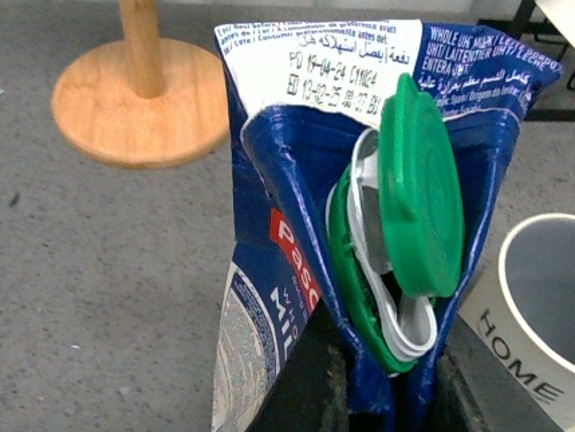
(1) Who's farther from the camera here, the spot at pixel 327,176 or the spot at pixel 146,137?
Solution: The spot at pixel 146,137.
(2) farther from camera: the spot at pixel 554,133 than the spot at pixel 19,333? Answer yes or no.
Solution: Yes.
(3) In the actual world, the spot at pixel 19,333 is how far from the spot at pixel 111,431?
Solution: 0.073m.
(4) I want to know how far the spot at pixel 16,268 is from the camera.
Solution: 0.306m.
